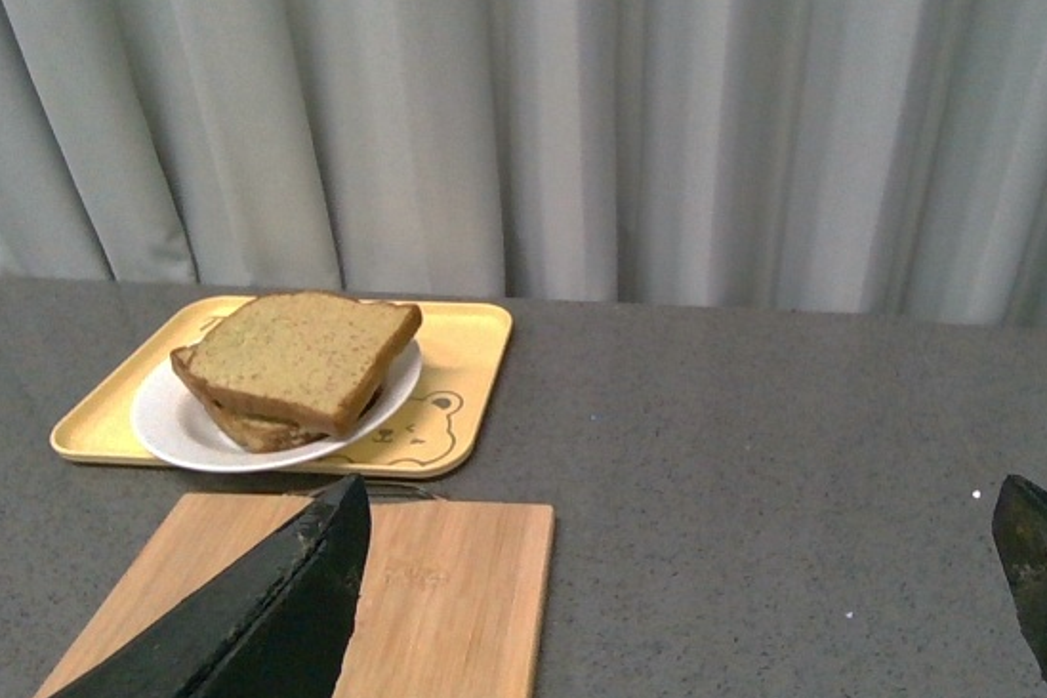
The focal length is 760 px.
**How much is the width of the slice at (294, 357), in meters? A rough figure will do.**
roughly 0.14 m

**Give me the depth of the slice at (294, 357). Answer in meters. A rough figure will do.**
I'd estimate 0.52 m.

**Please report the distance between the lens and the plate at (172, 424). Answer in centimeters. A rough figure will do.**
It's about 52 cm away.

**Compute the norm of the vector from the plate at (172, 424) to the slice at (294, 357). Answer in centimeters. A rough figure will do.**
10 cm

